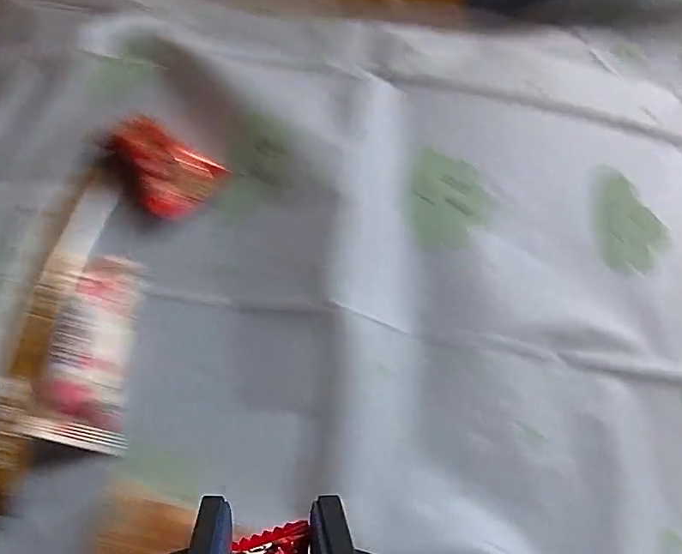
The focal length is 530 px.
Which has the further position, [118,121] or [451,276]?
[118,121]

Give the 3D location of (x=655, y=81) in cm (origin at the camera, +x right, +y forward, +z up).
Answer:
(35.9, 49.3, 23.4)

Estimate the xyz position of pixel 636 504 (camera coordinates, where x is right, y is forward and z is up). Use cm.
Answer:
(11.2, 15.8, -7.6)

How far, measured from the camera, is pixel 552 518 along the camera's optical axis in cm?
15.6

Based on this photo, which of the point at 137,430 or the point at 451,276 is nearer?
the point at 137,430

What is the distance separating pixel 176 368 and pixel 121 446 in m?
0.035

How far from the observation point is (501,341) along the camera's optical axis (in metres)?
0.194

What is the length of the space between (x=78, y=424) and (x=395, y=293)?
5.09 inches

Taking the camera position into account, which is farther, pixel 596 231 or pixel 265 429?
pixel 596 231

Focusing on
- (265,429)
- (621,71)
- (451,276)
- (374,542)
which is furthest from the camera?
(621,71)

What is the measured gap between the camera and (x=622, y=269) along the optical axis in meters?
0.216

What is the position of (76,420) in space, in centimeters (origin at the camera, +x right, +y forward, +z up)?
(-9.6, 16.9, -5.0)

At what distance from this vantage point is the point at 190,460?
164 millimetres

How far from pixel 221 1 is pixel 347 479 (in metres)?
0.613

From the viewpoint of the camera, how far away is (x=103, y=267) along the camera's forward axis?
208 millimetres

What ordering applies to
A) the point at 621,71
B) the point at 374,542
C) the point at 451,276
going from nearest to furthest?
1. the point at 374,542
2. the point at 451,276
3. the point at 621,71

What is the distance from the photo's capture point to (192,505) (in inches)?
6.10

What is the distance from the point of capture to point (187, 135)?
9.99 inches

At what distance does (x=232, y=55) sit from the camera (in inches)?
11.44

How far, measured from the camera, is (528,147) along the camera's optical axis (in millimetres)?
256

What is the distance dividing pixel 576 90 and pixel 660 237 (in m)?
0.112

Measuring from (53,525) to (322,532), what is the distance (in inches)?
4.51

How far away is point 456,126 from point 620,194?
9.1cm
